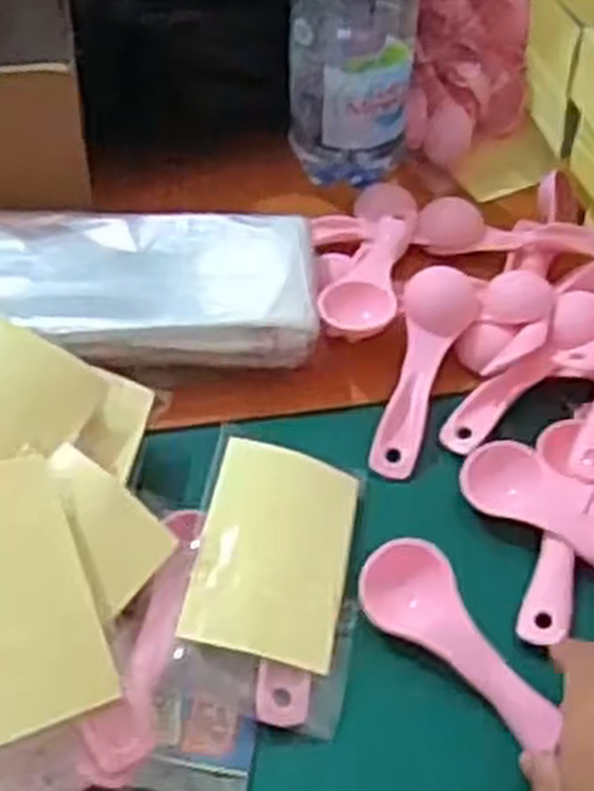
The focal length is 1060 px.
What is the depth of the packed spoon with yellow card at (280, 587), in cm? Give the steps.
Edges: (315, 458), (258, 722)
Physical size: about 10.9 cm
Apparent size = sqrt((315 - 258)^2 + (722 - 458)^2) = 270 px
Distance = focal length * physical size / apparent size = 1060 * 10.9 / 270 = 42.8 cm
